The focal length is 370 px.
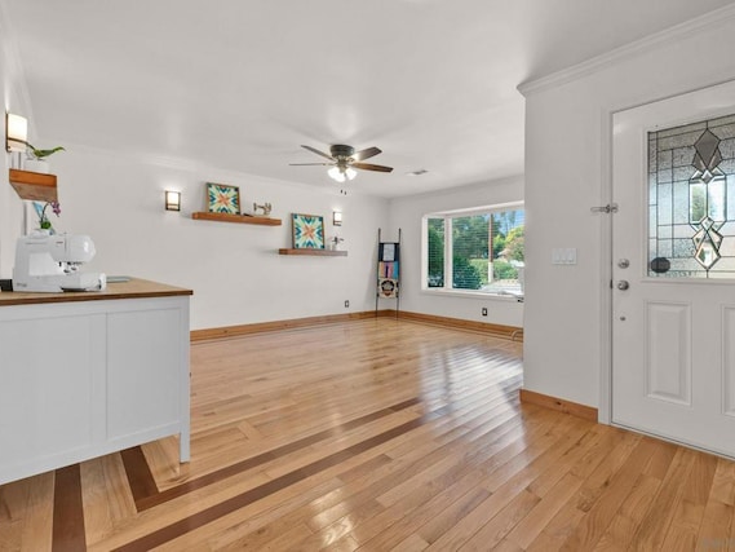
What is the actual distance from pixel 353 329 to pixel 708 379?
4.58 metres

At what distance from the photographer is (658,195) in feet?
7.18

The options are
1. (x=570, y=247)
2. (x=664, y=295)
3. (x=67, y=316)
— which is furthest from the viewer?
(x=570, y=247)

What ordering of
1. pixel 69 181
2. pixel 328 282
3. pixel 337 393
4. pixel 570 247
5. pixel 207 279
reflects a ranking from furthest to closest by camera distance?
pixel 328 282 > pixel 207 279 > pixel 69 181 > pixel 337 393 > pixel 570 247

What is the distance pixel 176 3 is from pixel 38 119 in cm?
272

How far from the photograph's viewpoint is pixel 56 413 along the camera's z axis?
1.65 metres

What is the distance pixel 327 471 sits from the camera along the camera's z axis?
1.88 m

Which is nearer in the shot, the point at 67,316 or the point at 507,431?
the point at 67,316

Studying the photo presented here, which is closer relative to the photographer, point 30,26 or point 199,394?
point 30,26

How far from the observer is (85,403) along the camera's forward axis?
1.71 meters

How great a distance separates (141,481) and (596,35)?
135 inches

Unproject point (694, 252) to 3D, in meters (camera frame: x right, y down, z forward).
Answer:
(1.89, -0.13, 2.07)

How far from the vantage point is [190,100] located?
322 centimetres

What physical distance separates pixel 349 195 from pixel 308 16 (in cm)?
493

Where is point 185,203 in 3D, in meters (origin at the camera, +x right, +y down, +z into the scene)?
(-2.51, -1.00, 5.29)

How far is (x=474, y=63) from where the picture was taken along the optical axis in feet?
8.28

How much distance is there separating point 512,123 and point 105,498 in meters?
3.99

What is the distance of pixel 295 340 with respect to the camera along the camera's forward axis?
516 cm

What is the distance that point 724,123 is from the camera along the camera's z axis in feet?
6.46

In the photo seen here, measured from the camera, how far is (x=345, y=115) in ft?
11.3

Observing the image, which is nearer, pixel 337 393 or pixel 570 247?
pixel 570 247

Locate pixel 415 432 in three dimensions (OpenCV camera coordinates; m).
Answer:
(0.30, 0.97, 2.30)

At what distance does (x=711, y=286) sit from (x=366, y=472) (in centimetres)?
214
